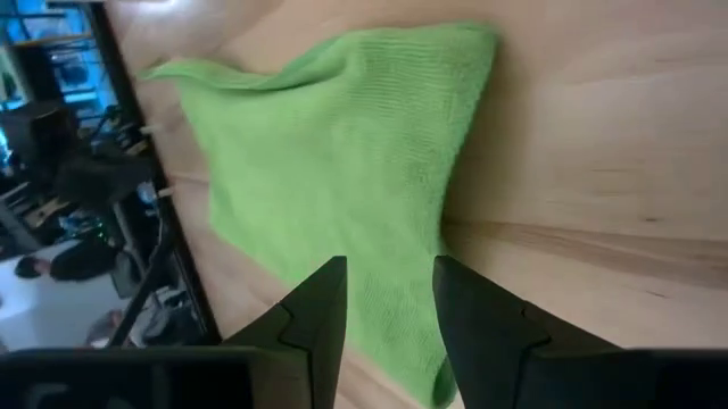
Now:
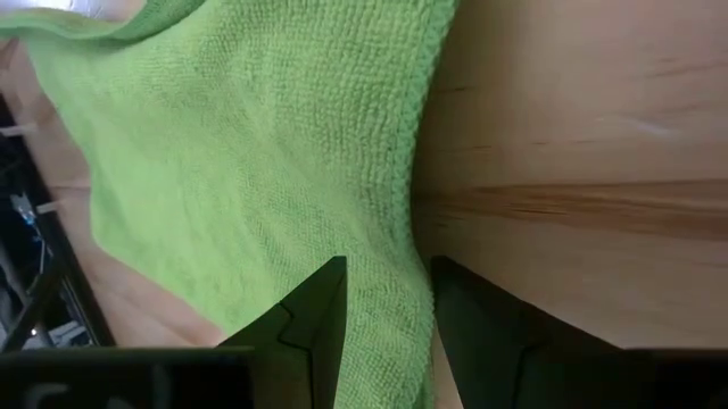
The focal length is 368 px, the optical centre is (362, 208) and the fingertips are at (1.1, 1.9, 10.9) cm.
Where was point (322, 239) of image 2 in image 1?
[386, 243]
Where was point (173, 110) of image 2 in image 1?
[286, 146]
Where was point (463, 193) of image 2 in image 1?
[483, 224]
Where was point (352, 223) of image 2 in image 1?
[407, 235]
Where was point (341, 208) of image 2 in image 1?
[402, 225]
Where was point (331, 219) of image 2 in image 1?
[393, 231]
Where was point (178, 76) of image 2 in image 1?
[292, 127]
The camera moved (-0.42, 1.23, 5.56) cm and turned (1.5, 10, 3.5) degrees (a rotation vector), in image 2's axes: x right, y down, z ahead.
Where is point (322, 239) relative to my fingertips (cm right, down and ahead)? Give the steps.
In image 1: (386, 243)
Lens distortion: small, but there's too little parallax to triangulate reliably
Depth by eye ≈ 13.4 cm
Right of the camera = (x - centre x) · depth / focal length = (322 - 362) · 13.4 / 368 = -1.5 cm
Down from the camera = (y - centre y) · depth / focal length = (239 - 208) · 13.4 / 368 = 1.1 cm
From the fingertips = (right, down, depth) - fingertips = (-1.5, 1.1, 13.4) - (1.1, 1.9, 10.9) = (-2.6, -0.8, 2.5) cm
Between the fingers? no
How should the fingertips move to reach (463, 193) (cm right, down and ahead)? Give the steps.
In image 1: (483, 224)
Lens distortion: small
Corrected for the turn = (483, 224) rotated by (-1.5, -10, -3.5) degrees = (416, 228)
Parallax in x = 416 - 463 = -47 px
Pixels from centre = 416 - 362 = 54 px
Depth = (focal length · move right - pixels from centre · move ahead) / parallax = (368 · (-0.42) - 54 · 5.56) / (-47) = (-154.56 - 300.24) / (-47) = -454.8 / (-47) = 9.7 cm
Right of the camera = (x - centre x) · depth / focal length = (463 - 362) · 9.7 / 368 = 2.7 cm
Down from the camera = (y - centre y) · depth / focal length = (193 - 208) · 9.7 / 368 = -0.4 cm
From the fingertips = (right, down, depth) - fingertips = (2.7, -0.4, 9.7) - (1.1, 1.9, 10.9) = (1.6, -2.3, -1.2) cm
Between the fingers? no
